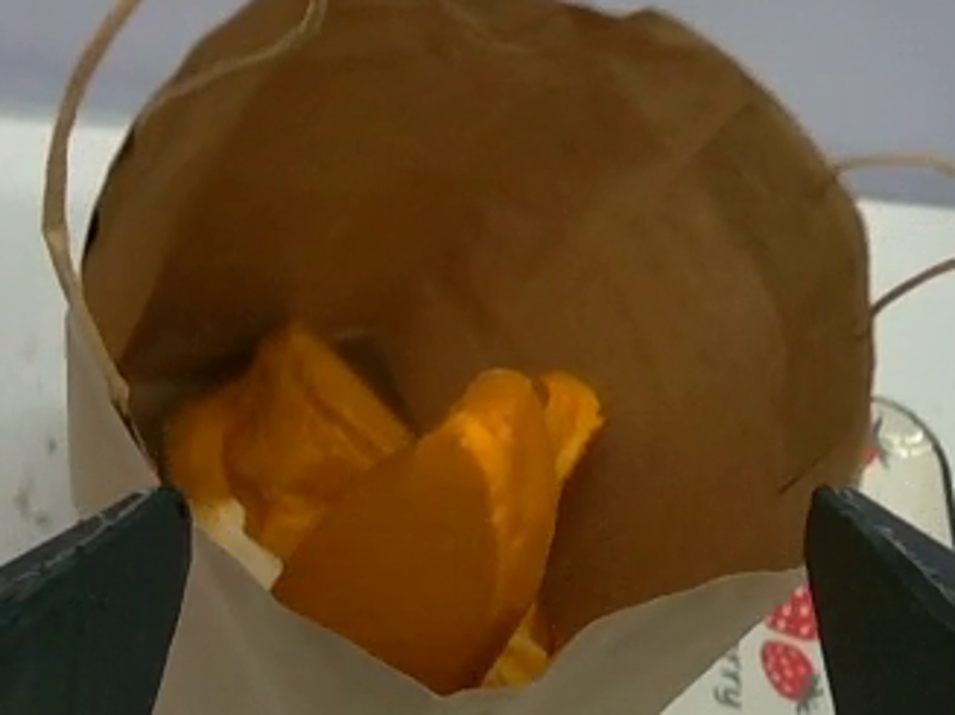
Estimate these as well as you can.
The axial distance from the jaws to the paper bag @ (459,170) is 0.263 metres.
To center on the paper bag, the arm must translate left.
